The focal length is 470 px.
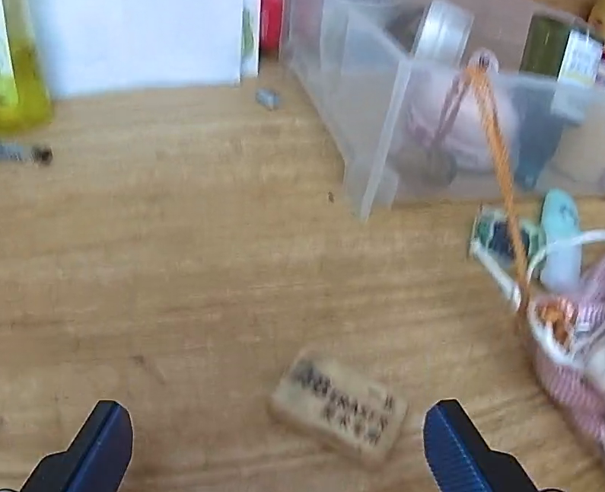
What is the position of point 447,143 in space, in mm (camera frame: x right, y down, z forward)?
(62, -44, 190)

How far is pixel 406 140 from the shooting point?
0.597 feet

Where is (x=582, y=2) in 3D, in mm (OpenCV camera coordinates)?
(321, -285, 413)

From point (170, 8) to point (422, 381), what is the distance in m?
0.239

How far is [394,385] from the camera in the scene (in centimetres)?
15.3

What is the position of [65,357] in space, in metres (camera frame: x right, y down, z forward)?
(-0.082, 0.037, 0.143)

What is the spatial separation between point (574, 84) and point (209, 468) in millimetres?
229

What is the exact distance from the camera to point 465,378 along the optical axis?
0.158m

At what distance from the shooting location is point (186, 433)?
0.433 ft

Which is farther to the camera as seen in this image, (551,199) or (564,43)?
(551,199)

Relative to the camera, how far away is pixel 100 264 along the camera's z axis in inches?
6.81

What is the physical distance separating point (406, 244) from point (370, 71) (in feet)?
0.248

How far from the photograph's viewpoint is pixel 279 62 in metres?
0.307

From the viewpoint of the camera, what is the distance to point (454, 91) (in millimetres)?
166

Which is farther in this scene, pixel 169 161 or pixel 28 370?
pixel 169 161

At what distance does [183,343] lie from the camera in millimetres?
154

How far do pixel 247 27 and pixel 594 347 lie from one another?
10.23 inches

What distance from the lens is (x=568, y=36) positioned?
183mm

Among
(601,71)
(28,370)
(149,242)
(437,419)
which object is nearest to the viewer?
(437,419)

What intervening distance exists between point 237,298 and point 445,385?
0.082 m

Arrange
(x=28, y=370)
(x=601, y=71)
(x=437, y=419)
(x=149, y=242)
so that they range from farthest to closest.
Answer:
(x=601, y=71), (x=149, y=242), (x=28, y=370), (x=437, y=419)

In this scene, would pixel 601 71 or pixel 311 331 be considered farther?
pixel 601 71

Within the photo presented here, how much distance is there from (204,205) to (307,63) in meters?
0.114
